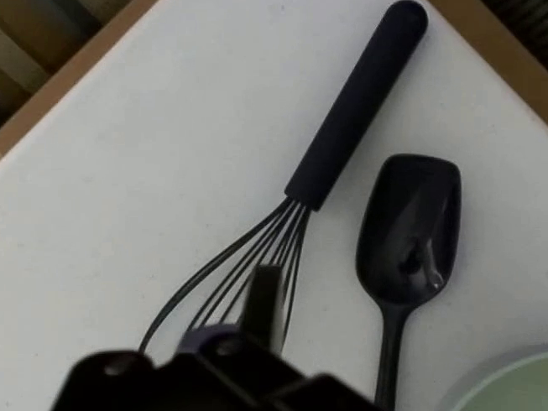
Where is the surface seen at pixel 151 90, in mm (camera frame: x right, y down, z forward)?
(-65, -62, 344)

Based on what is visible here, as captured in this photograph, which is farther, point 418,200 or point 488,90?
point 488,90

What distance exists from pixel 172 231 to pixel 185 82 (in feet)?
0.27

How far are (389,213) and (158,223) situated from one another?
5.02 inches

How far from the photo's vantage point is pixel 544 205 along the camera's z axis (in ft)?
1.10

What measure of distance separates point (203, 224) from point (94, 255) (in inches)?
2.41

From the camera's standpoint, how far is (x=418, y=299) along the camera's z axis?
31.2 centimetres

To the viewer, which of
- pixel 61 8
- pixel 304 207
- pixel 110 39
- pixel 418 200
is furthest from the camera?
pixel 61 8

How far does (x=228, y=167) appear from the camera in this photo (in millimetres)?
343

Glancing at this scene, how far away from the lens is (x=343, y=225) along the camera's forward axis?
1.120 ft

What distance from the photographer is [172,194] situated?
345 mm

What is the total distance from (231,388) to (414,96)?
0.26 metres

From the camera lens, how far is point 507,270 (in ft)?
1.11

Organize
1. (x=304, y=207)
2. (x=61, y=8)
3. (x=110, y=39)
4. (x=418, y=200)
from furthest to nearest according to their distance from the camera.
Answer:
(x=61, y=8)
(x=110, y=39)
(x=304, y=207)
(x=418, y=200)

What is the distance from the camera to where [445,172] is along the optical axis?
0.30m

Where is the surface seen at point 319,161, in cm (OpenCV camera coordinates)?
(2.3, -2.2, 31.4)

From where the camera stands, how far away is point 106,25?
382 mm

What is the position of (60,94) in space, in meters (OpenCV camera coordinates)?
(-0.116, -0.061, 0.356)

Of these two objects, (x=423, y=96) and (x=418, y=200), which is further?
(x=423, y=96)

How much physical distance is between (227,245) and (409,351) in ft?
0.39

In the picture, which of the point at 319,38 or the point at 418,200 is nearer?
the point at 418,200

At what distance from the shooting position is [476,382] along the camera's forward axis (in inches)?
13.37

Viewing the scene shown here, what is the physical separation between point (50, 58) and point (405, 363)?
0.28 metres
